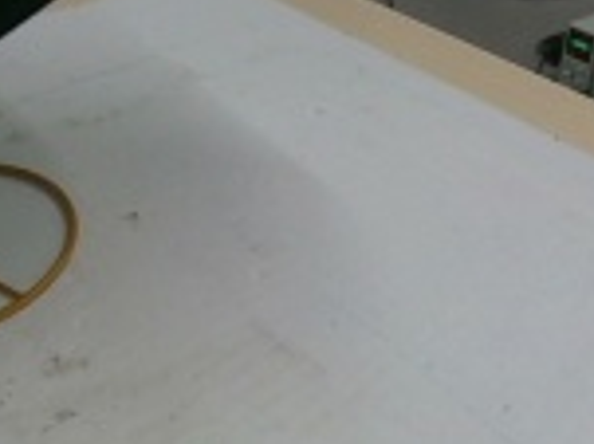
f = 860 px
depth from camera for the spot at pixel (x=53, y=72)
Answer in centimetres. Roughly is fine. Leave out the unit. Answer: 62
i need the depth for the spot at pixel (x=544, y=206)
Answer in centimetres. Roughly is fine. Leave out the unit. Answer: 48
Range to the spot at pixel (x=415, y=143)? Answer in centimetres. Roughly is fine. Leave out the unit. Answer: 53
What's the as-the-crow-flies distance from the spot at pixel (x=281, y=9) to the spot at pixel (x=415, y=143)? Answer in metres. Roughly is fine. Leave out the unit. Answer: 0.23
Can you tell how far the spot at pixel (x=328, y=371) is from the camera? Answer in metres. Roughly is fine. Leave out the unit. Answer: 0.38
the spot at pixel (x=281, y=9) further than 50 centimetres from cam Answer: Yes.
